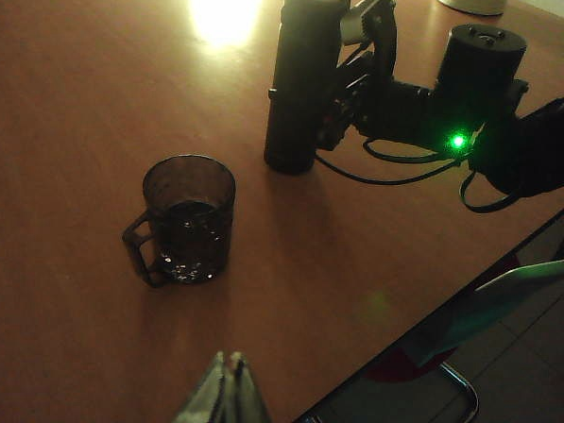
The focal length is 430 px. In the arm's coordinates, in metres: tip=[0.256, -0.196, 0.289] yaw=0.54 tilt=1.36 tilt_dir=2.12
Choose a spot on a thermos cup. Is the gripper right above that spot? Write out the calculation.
Thermos cup: at (301, 78)
Spot straight below the gripper: below the picture
Offset right in the picture ≈ 0.035 m
Offset up in the picture ≈ 0.358 m
Picture right, in the arm's axes = (cos(yaw), sin(yaw)) = (cos(0.54), sin(0.54)) = (0.858, 0.514)
Picture up, in the arm's axes = (-sin(yaw), cos(yaw)) = (-0.514, 0.858)
Move = offset right × picture right + offset up × picture up = 0.035 × (0.858, 0.514) + 0.358 × (-0.514, 0.858) = (-0.154, 0.325) m
Goal = tip + move = (0.256, -0.196) + (-0.154, 0.325) = (0.102, 0.129) m
Distance to move = √((-0.154)² + 0.325²) = 0.360 m
Lined up (within 0.02 m)? 0.360 ≥ 0.02, so no
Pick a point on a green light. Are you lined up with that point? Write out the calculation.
Green light: at (457, 142)
Spot straight below the gripper: below the picture
Offset right in the picture ≈ 0.179 m
Offset up in the picture ≈ 0.293 m
Picture right, in the arm's axes = (cos(yaw), sin(yaw)) = (cos(0.54), sin(0.54)) = (0.858, 0.514)
Picture up, in the arm's axes = (-sin(yaw), cos(yaw)) = (-0.514, 0.858)
Move = offset right × picture right + offset up × picture up = 0.179 × (0.858, 0.514) + 0.293 × (-0.514, 0.858) = (0.003, 0.343) m
Goal = tip + move = (0.256, -0.196) + (0.003, 0.343) = (0.259, 0.147) m
Distance to move = √(0.003² + 0.343²) = 0.343 m
Lined up (within 0.02 m)? 0.343 ≥ 0.02, so no
